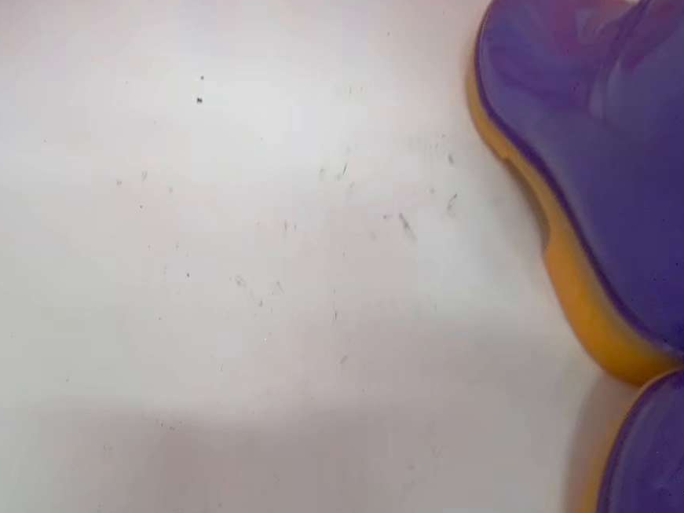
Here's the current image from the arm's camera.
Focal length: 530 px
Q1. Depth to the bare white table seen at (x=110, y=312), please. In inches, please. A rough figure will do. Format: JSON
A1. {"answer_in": 9}

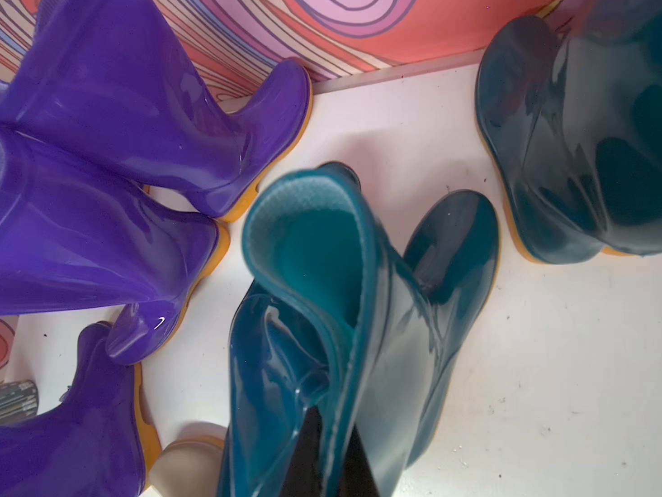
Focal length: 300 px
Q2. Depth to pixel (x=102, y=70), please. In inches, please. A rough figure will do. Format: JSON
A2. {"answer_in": 9}

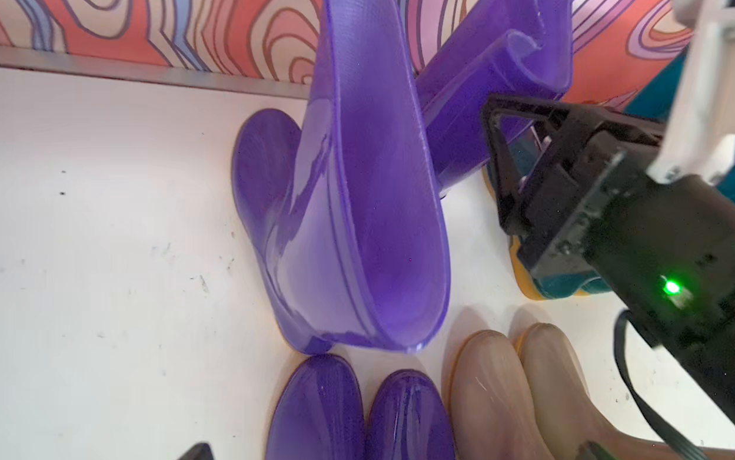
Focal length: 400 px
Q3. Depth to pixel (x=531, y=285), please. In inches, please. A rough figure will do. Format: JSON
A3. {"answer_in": 19}

